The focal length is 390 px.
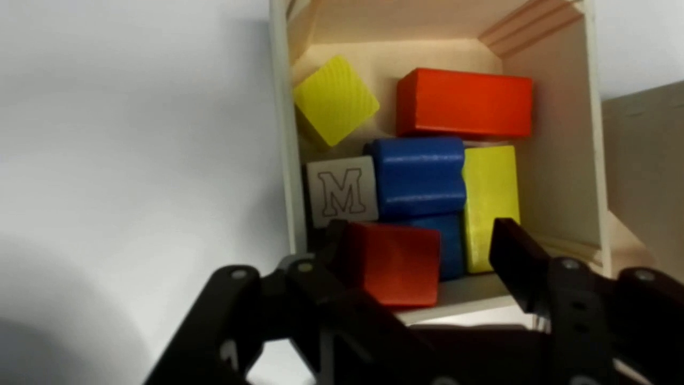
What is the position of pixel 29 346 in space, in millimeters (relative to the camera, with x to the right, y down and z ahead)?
(-144, 70, 180)

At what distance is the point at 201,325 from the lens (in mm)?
94

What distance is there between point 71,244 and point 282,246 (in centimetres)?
9.7

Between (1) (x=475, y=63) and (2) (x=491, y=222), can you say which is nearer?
(2) (x=491, y=222)

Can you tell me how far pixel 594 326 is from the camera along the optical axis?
0.288ft

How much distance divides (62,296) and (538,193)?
23.3 cm

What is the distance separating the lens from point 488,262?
0.615ft

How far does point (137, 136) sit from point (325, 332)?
0.474 ft

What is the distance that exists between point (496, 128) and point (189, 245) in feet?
0.522

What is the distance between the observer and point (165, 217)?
19.1 cm

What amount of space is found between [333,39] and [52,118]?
136mm

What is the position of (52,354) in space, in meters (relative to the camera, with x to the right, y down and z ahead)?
(-0.135, 0.074, 0.181)

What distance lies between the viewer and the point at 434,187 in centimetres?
18.0

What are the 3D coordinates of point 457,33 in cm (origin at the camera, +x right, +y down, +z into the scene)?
(5.9, -8.4, 20.4)

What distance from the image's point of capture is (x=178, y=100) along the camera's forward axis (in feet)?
0.626

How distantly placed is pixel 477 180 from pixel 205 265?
0.456ft

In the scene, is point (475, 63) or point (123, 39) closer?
point (123, 39)

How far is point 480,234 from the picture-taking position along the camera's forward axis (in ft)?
0.615

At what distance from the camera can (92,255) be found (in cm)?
18.4

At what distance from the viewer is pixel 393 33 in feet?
0.644
